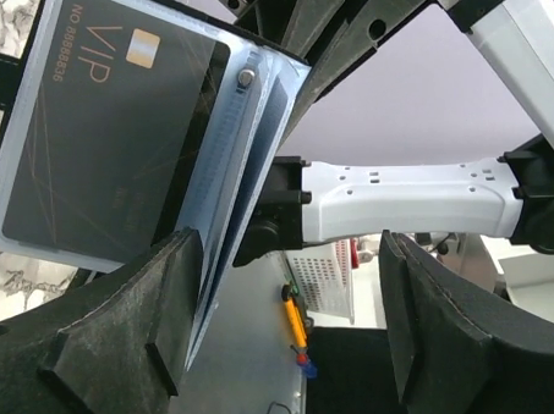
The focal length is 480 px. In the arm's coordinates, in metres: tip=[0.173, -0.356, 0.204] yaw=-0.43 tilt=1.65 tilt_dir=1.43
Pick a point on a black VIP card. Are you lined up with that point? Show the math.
Black VIP card: pixel (131, 81)
Where the gripper would land, going straight down: left of the picture
Offset right in the picture ~ -0.053 m, ignoring height (the point only appears right of the landing spot because of the viewpoint)
Offset up in the picture ~ 0.031 m
Picture right, in the arm's axes = (cos(yaw), sin(yaw)) = (cos(-0.43), sin(-0.43)) = (0.909, -0.417)
Picture up, in the arm's axes = (-sin(yaw), cos(yaw)) = (0.417, 0.909)
Move = offset right * picture right + offset up * picture up = -0.053 * (0.909, -0.417) + 0.031 * (0.417, 0.909) = (-0.035, 0.050) m
New position = tip + move = (0.173, -0.356) + (-0.035, 0.050) = (0.138, -0.306) m
Length of the move = sqrt((-0.035)**2 + 0.050**2) = 0.061 m
Lined up (within 0.02 m)? 0.061 >= 0.02, so no
